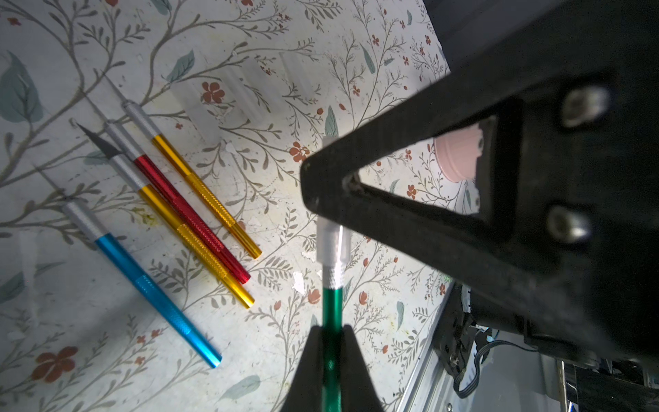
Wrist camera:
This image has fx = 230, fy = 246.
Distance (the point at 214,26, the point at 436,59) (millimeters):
352
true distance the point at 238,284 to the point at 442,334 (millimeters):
251
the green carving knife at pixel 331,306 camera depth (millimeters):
78
